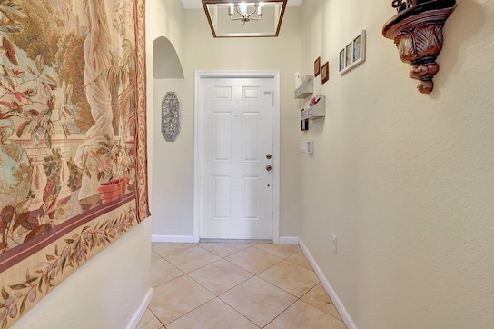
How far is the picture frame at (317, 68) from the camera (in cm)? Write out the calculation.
Edge pixels: (317, 57), (317, 76)
True size ≈ 17.6 cm
Size in pixels = 76 - 57 = 19 px
Focal length ≈ 220 px
Depth = focal length · true size / size in pixels = 220 · 17.6 / 19 = 203.8 cm
